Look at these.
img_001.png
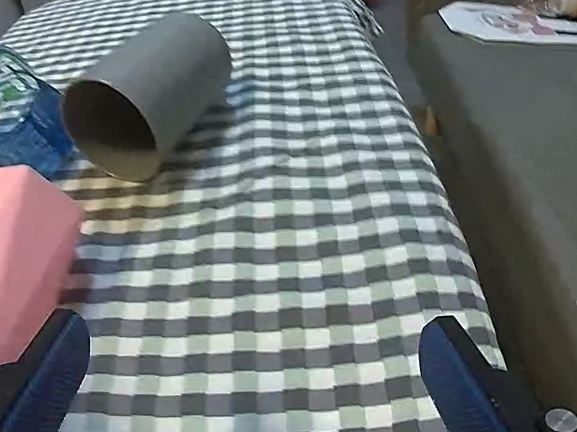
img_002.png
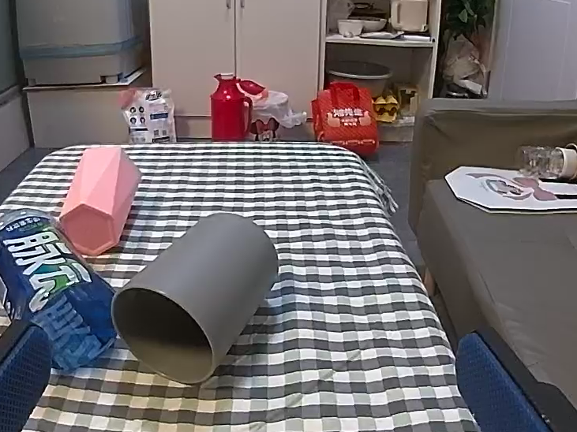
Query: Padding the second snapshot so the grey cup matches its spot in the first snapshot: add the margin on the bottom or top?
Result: bottom
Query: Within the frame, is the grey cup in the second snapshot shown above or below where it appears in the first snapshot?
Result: below
